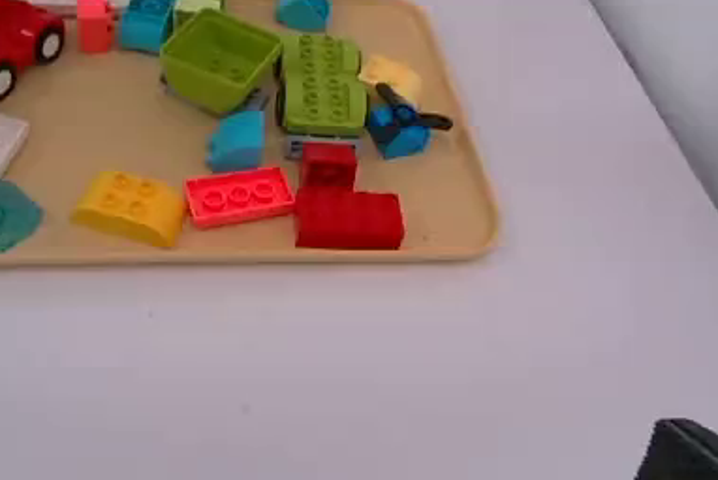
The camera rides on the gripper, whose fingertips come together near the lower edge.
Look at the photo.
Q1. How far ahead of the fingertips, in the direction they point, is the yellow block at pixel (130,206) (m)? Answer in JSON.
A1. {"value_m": 0.309}

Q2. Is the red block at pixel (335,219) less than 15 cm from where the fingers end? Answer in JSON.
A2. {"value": false}

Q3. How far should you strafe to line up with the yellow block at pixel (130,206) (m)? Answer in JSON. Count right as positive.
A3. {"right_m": -0.094}

